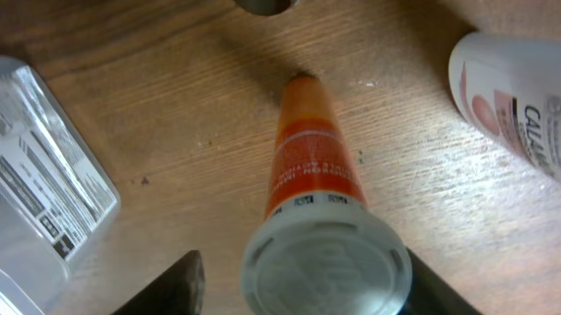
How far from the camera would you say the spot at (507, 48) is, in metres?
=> 0.127 metres.
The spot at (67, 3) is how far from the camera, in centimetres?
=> 16.6 centimetres.
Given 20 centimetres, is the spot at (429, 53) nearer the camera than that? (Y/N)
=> Y.
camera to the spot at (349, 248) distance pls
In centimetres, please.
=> 6.4 centimetres.
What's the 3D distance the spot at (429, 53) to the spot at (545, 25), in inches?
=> 2.3 inches.
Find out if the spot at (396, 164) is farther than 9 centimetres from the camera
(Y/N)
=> Y.
